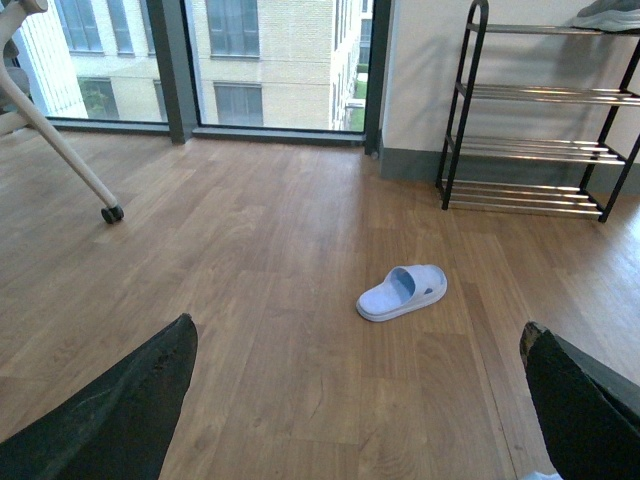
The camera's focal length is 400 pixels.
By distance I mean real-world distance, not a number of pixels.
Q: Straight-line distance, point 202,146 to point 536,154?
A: About 1.323 m.
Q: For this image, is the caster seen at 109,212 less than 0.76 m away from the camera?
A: No.
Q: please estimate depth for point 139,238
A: About 1.097 m.
